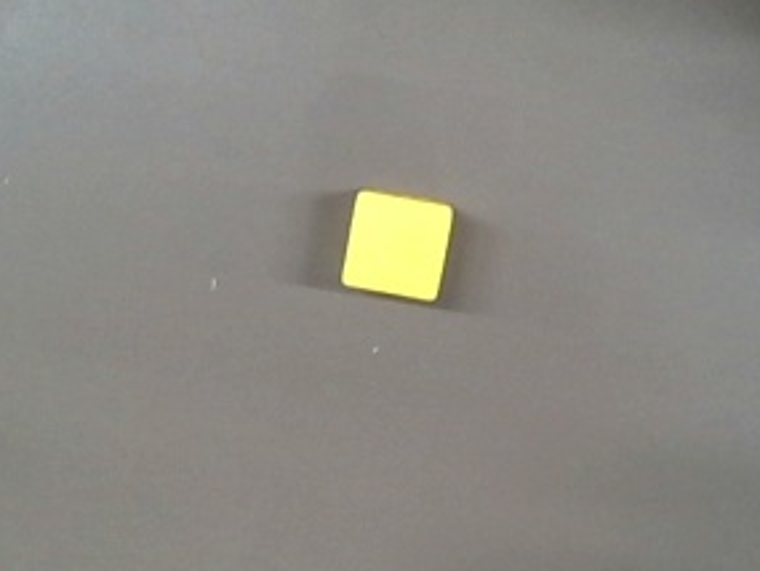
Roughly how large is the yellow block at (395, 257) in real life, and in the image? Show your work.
Physical size ≈ 5.0 cm
Endpoints: (389, 292), (406, 197)
Size in pixels = √((406 - 389)² + (292 - 197)²) = 97 px
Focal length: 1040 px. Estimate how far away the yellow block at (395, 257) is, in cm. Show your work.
Distance = focal length × physical size / size in pixels = 1040 × 5.0 / 97 = 53.6 cm
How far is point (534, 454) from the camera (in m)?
0.59
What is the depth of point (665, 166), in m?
0.56
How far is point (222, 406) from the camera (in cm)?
59.6
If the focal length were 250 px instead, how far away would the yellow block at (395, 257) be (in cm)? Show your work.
Distance = focal length × physical size / size in pixels = 250 × 5.0 / 97 = 12.9 cm
